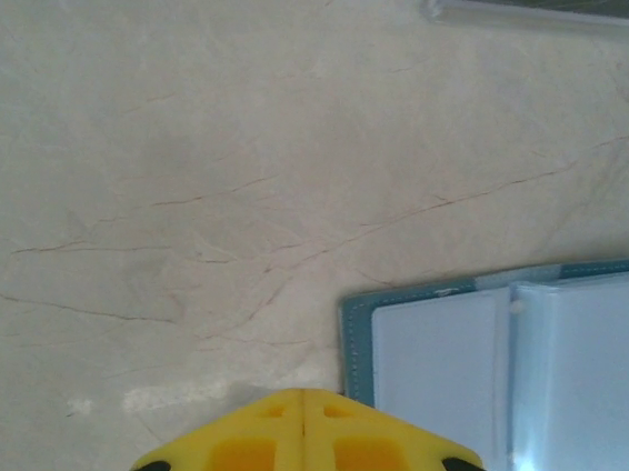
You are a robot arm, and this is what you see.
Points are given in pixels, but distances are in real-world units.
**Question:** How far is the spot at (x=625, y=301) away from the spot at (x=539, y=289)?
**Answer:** Approx. 3.6cm

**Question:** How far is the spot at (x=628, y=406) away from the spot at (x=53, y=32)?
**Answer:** Approx. 26.0cm

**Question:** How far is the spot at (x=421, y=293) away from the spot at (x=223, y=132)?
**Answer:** Approx. 9.7cm

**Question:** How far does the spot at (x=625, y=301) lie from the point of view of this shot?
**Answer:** Approx. 17.9cm

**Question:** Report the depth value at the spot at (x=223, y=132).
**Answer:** Approx. 14.9cm

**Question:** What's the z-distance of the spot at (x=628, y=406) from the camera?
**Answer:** Approx. 18.8cm

